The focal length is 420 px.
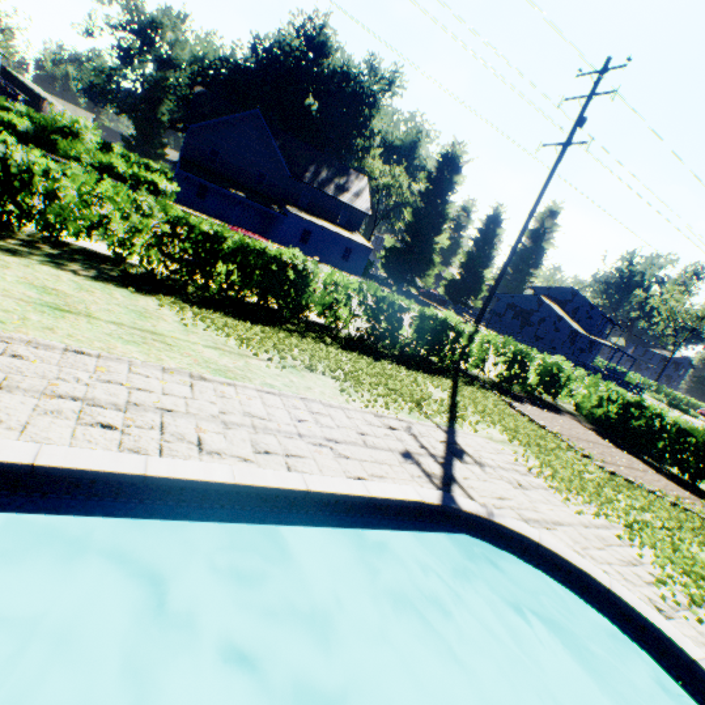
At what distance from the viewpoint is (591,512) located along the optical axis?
25.1 ft

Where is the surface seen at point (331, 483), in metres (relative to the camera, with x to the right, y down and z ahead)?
(-0.25, 1.54, 4.92)

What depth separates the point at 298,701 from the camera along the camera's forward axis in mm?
5519

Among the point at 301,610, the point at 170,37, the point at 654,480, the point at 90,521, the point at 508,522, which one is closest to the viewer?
the point at 90,521

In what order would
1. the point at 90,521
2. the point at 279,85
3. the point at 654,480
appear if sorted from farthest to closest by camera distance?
the point at 279,85 → the point at 654,480 → the point at 90,521

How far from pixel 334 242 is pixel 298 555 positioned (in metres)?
41.7

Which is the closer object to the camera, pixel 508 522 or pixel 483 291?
pixel 508 522

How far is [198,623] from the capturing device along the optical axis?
4804 mm

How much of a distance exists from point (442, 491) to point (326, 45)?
62.4m

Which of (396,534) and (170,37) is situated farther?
(170,37)

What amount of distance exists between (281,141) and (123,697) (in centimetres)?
5010

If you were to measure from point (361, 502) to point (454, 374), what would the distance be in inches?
386

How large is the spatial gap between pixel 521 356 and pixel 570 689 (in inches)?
479

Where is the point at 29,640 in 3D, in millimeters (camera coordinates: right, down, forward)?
(-3120, 2780, 4055)

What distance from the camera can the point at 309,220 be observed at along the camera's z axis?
4235cm

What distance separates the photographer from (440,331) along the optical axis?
46.2ft

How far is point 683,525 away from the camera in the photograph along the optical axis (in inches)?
353

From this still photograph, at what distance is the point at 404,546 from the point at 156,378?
13.4 feet

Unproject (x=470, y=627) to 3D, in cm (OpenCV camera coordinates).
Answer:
(174, 405, 614)

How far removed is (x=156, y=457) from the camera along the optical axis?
4093 mm

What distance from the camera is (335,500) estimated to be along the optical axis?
4.90 m

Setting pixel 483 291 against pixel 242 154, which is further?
pixel 483 291

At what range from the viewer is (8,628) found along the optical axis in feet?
12.9
